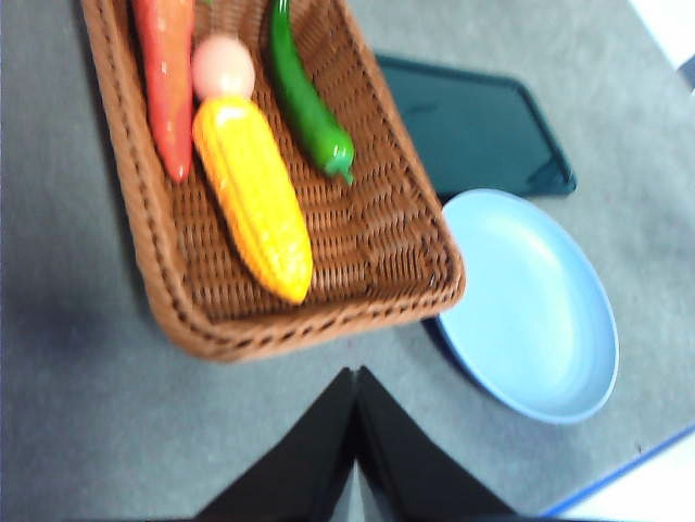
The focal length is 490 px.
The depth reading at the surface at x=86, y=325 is 26.6 centimetres.
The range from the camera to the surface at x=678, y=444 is 45.6 centimetres.
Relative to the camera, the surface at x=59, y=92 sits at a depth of 31.8 centimetres.
